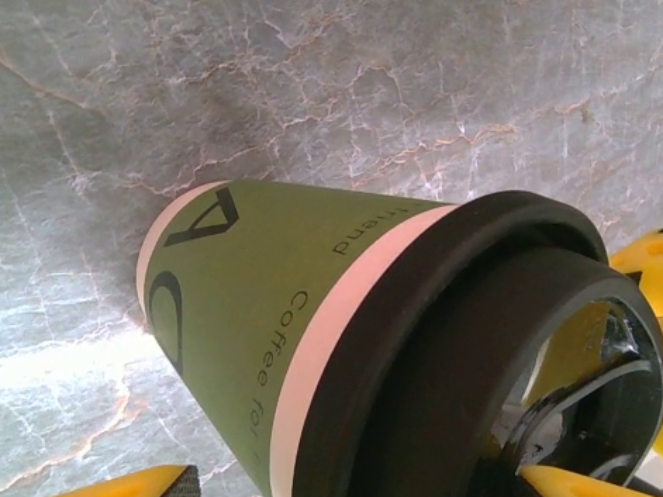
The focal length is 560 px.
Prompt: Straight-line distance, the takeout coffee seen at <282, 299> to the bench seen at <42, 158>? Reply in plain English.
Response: I'd say 8.9 centimeters.

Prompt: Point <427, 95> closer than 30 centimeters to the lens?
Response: yes

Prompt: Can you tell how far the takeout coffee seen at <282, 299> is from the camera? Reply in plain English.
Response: 9.9 centimeters.

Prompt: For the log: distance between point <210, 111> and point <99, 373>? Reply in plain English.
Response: About 8.8 centimeters apart.

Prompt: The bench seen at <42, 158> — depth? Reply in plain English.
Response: Estimated at 14.8 centimeters.

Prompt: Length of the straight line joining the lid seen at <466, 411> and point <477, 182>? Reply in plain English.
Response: approx 20.1 centimeters

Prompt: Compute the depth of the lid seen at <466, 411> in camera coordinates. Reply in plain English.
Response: Roughly 7.4 centimeters from the viewpoint.

